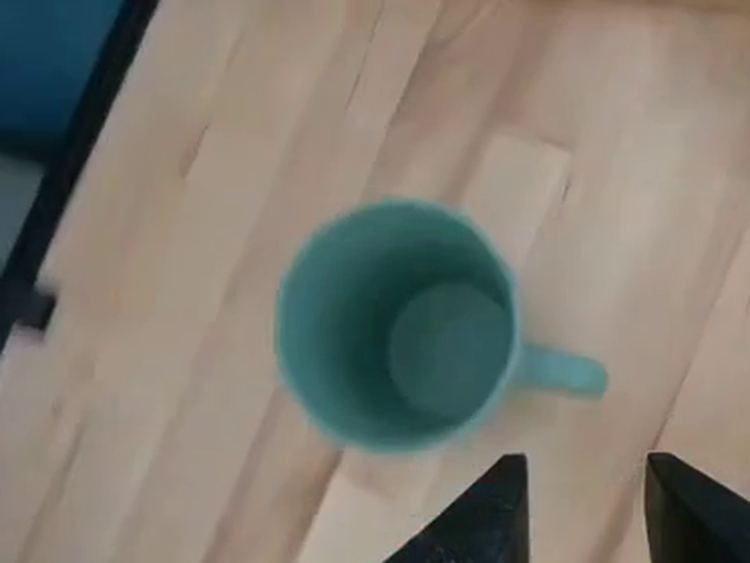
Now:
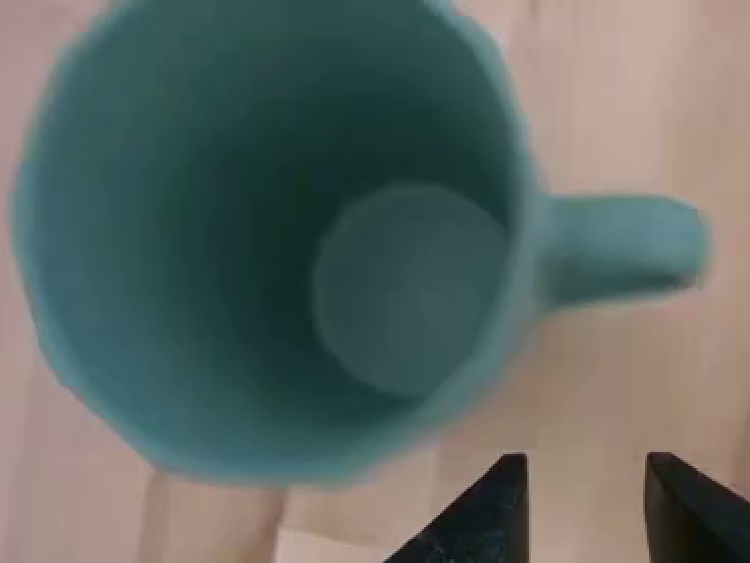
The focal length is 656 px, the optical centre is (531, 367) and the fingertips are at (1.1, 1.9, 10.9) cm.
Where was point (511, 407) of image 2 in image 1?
[493, 435]
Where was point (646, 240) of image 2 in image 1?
[569, 376]
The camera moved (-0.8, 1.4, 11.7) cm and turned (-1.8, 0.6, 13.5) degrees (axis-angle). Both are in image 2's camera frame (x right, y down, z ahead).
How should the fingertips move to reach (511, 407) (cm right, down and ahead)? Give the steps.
Same point in image 1: (493, 435)
Lens distortion: small
Corrected for the turn = (493, 435) rotated by (1.8, -0.6, -13.5) degrees = (501, 422)
Parallax in y = 422 - 407 = 15 px
Pixels from centre = 422 - 367 = 55 px
Depth = (focal length * move down - pixels from centre * move ahead) / parallax = (656 * 1.4 - 55 * 11.7) / 15 = (918.4 - 643.5) / 15 = 274.9 / 15 = 18.3 cm
Right of the camera = (x - centre x) * depth / focal length = (511 - 531) * 18.3 / 656 = -0.6 cm
Down from the camera = (y - centre y) * depth / focal length = (407 - 367) * 18.3 / 656 = 1.1 cm
From the fingertips = (right, down, depth) - fingertips = (-0.6, 1.1, 18.3) - (1.1, 1.9, 10.9) = (-1.7, -0.8, 7.4) cm
Would the fingertips close on that exact spot? no
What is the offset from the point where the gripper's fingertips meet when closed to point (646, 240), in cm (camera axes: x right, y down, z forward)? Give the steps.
Same point in image 1: (569, 376)
Lens distortion: small
Corrected for the turn = (569, 376) rotated by (1.8, -0.6, -13.5) degrees = (561, 347)
Parallax in y = 347 - 240 = 107 px
Pixels from centre = 347 - 367 = -20 px
Depth = (focal length * move down - pixels from centre * move ahead) / parallax = (656 * 1.4 - (-20) * 11.7) / 107 = (918.4 - (-234)) / 107 = 1152.4 / 107 = 10.8 cm
Right of the camera = (x - centre x) * depth / focal length = (646 - 531) * 10.8 / 656 = 1.9 cm
Down from the camera = (y - centre y) * depth / focal length = (240 - 367) * 10.8 / 656 = -2.1 cm
From the fingertips = (right, down, depth) - fingertips = (1.9, -2.1, 10.8) - (1.1, 1.9, 10.9) = (0.8, -4.0, -0.1) cm
Would the fingertips close on that exact spot? no
